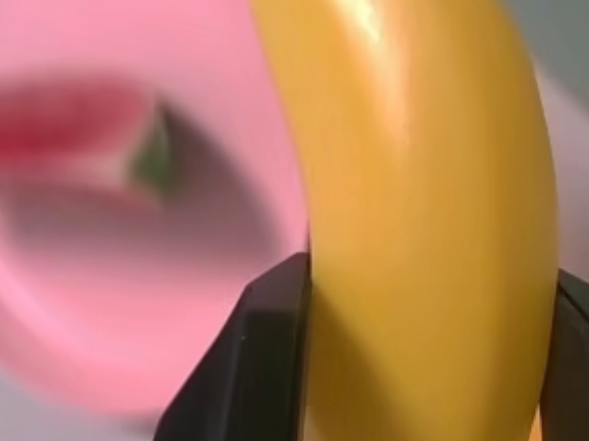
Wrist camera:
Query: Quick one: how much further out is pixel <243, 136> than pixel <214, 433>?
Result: 5.8 inches.
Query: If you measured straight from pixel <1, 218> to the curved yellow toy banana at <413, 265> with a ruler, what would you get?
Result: 8.6 inches.
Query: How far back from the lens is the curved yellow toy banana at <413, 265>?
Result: 4.2 inches.
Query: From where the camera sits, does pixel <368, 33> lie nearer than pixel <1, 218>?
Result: Yep.
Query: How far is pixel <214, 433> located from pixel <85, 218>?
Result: 7.7 inches.
